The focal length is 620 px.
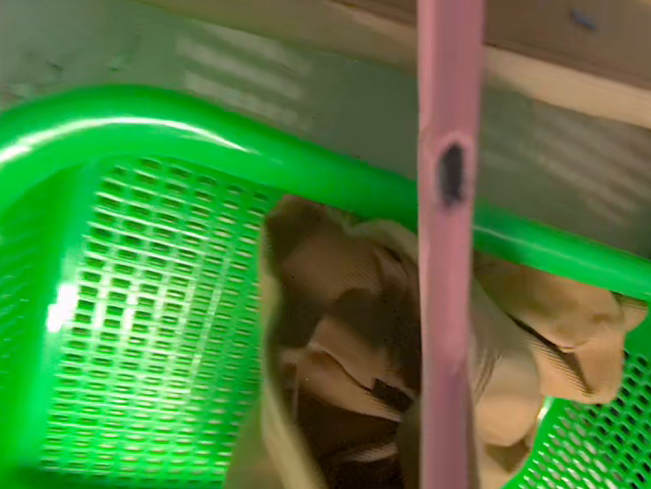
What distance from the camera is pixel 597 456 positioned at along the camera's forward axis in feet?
1.206

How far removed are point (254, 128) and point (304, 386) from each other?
7.7 centimetres

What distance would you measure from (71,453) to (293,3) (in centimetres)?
23.2

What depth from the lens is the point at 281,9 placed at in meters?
0.226

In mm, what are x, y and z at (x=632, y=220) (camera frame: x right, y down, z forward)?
(191, -13, 357)

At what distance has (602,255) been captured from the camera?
0.247 meters

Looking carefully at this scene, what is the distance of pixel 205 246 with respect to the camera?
297mm

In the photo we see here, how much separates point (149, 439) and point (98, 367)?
4.9cm

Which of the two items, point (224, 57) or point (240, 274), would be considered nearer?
point (224, 57)

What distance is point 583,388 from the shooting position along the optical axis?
12.54 inches

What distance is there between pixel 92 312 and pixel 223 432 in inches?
3.67

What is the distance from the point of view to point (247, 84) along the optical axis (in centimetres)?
27.6

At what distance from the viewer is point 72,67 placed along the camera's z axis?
26.2 cm

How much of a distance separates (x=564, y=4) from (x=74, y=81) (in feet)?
0.698

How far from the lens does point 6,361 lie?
279 millimetres

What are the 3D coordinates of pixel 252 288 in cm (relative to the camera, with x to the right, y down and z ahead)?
(-3.3, 2.2, 31.4)

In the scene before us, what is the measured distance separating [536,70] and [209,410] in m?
0.226

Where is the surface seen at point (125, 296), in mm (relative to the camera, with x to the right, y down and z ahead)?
(-87, 23, 301)

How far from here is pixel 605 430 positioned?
1.209ft
